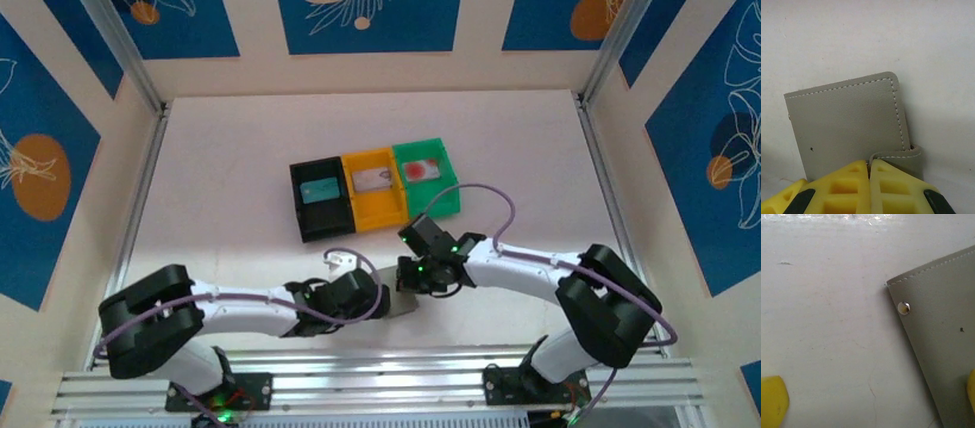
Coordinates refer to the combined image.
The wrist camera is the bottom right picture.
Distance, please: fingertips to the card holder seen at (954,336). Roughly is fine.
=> 2 inches
